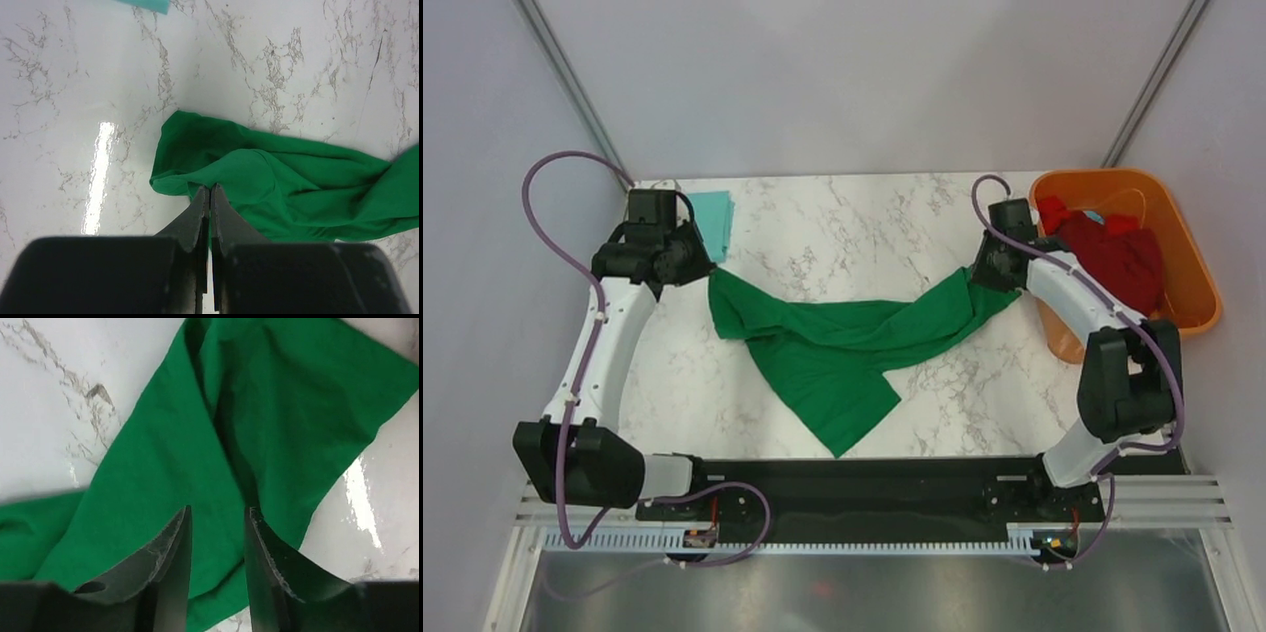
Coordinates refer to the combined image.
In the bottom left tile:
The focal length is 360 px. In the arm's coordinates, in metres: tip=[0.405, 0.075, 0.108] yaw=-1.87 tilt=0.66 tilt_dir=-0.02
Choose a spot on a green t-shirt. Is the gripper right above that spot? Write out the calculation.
Green t-shirt: pixel (268, 402)
Spot straight below the gripper: (246, 468)
Gap right in the image ≈ 0.013 m
Gap up in the image ≈ 0.042 m
Image right, in the arm's axes = (cos(yaw), sin(yaw)) = (cos(-1.87), sin(-1.87)) = (-0.295, -0.956)
Image up, in the arm's axes = (-sin(yaw), cos(yaw)) = (0.956, -0.295)
Move = gap right · image right + gap up · image up = 0.013 · (-0.295, -0.956) + 0.042 · (0.956, -0.295) = (0.036, -0.025) m
New position = tip + move = (0.405, 0.075) + (0.036, -0.025) = (0.441, 0.050) m
Length of the move = √(0.036² + (-0.025)²) = 0.044 m
Lined up (within 0.02 m)? 0.044 ≥ 0.02, so no
